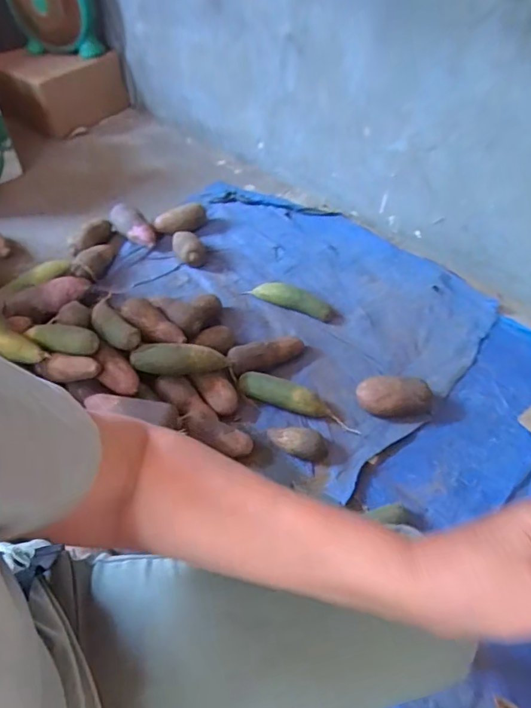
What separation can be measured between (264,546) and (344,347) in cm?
80.4

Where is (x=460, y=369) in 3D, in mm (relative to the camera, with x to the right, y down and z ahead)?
(433, 34, 1008)

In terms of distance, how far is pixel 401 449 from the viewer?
889 mm

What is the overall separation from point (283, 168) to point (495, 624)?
4.283ft

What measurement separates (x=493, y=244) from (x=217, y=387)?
752 mm

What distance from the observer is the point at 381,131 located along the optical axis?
111.2 cm

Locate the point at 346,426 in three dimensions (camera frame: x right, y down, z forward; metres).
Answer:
(0.162, 0.145, 0.906)

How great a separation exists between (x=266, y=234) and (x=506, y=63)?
64.9 cm

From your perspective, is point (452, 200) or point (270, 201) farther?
point (270, 201)

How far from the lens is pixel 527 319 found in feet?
3.743

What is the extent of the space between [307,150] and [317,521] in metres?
1.204

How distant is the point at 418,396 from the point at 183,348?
467 mm

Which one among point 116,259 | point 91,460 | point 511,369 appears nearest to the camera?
point 91,460

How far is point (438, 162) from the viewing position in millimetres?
1060

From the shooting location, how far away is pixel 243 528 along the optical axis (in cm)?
27.0

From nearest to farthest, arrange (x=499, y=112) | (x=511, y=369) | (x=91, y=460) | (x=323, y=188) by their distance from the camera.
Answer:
1. (x=91, y=460)
2. (x=499, y=112)
3. (x=511, y=369)
4. (x=323, y=188)

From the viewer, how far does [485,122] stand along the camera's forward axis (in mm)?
945

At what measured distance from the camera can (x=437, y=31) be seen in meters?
0.933

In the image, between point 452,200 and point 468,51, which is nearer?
point 468,51

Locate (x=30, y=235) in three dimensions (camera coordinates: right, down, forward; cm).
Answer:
(-58.3, -29.4, 112.1)

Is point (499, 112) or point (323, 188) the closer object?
point (499, 112)

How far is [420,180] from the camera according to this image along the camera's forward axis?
1.114m

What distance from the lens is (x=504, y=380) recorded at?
99.3 cm
